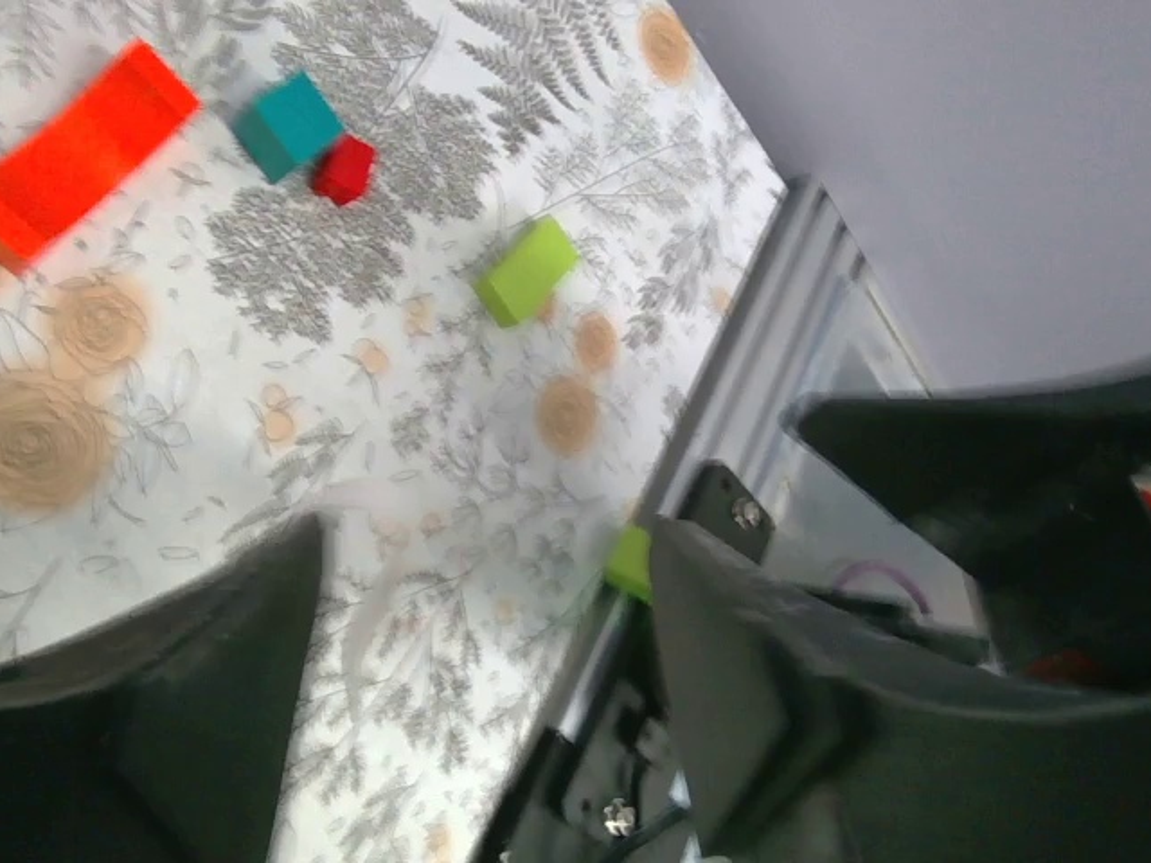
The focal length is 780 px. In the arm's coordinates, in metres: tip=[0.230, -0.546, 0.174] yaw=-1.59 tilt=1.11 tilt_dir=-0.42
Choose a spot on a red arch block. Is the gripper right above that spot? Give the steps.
Red arch block: pixel (17, 202)
Going straight down, the gripper lands at: (226, 525)
Error right in the picture ≈ -0.071 m
Error up in the picture ≈ 0.091 m
Picture right, in the arm's axes = (cos(yaw), sin(yaw)) = (cos(-1.59), sin(-1.59)) = (-0.019, -1.000)
Picture up, in the arm's axes = (-sin(yaw), cos(yaw)) = (1.000, -0.019)
Move = error right · picture right + error up · picture up = -0.071 · (-0.019, -1.000) + 0.091 · (1.000, -0.019) = (0.092, 0.069) m
Goal = tip + move = (0.230, -0.546) + (0.092, 0.069) = (0.322, -0.477) m
Length of the move = √(0.092² + 0.069²) = 0.115 m
Lined up (within 0.02 m)? 0.115 ≥ 0.02, so no
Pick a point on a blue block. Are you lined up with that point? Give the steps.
Blue block: pixel (286, 126)
Going straight down, the gripper lands at: (226, 525)
Error right in the picture ≈ 0.004 m
Error up in the picture ≈ 0.135 m
Picture right, in the arm's axes = (cos(yaw), sin(yaw)) = (cos(-1.59), sin(-1.59)) = (-0.019, -1.000)
Picture up, in the arm's axes = (-sin(yaw), cos(yaw)) = (1.000, -0.019)
Move = error right · picture right + error up · picture up = 0.004 · (-0.019, -1.000) + 0.135 · (1.000, -0.019) = (0.135, -0.007) m
Goal = tip + move = (0.230, -0.546) + (0.135, -0.007) = (0.365, -0.553) m
Length of the move = √(0.135² + (-0.007)²) = 0.135 m
Lined up (within 0.02 m)? 0.135 ≥ 0.02, so no
